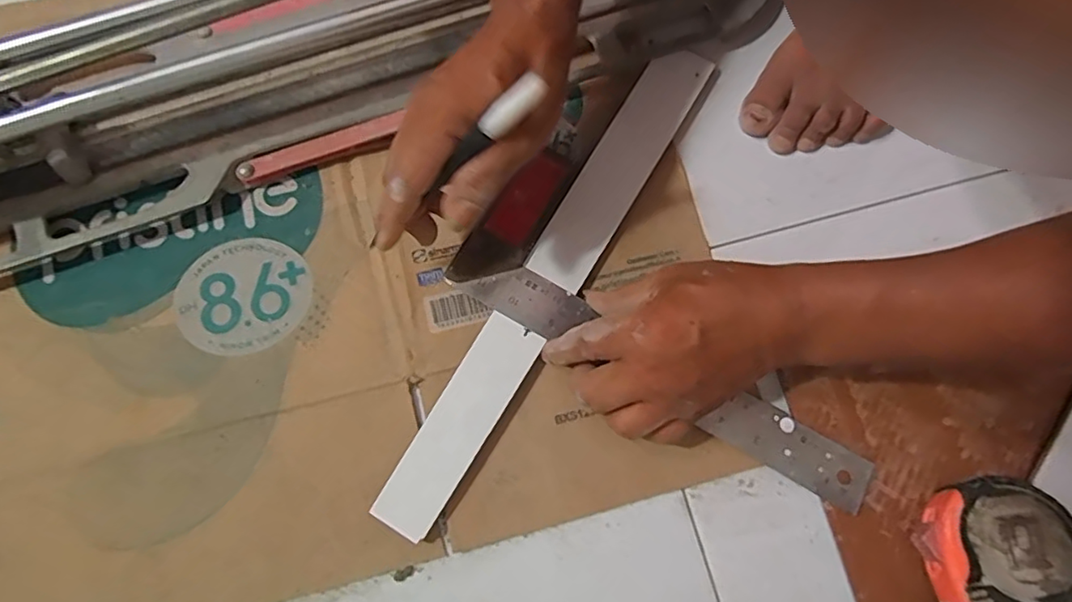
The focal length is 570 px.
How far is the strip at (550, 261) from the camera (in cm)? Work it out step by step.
Edge pixels: (689, 53), (390, 528)
Actual size ≈ 38.5 cm
Apparent size = √((689 - 390)² + (528 - 53)²) = 561 px
Distance = focal length · actual size / apparent size = 570 · 38.5 / 561 = 39.1 cm
